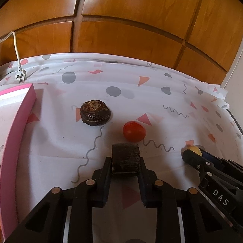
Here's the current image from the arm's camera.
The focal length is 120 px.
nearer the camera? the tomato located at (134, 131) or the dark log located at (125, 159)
The dark log.

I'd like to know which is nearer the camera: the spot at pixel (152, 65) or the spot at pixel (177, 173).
The spot at pixel (177, 173).

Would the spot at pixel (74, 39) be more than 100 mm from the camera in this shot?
Yes.

